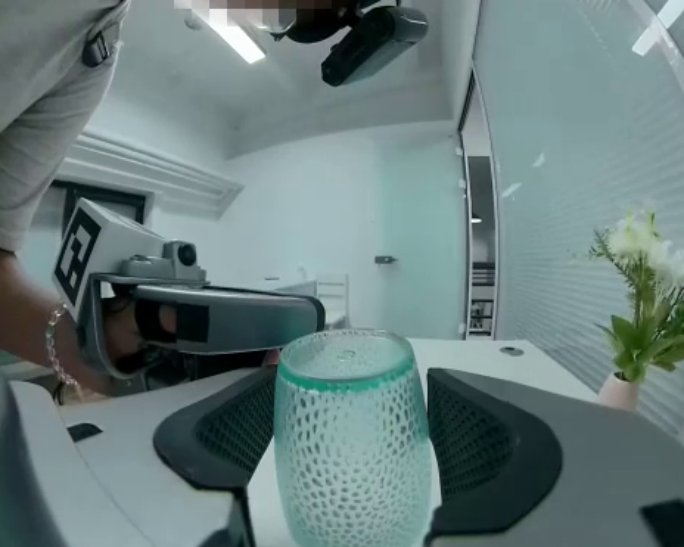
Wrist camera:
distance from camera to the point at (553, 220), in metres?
0.56
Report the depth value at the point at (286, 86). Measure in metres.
2.28
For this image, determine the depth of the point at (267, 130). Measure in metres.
2.74
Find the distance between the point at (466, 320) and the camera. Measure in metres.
2.05
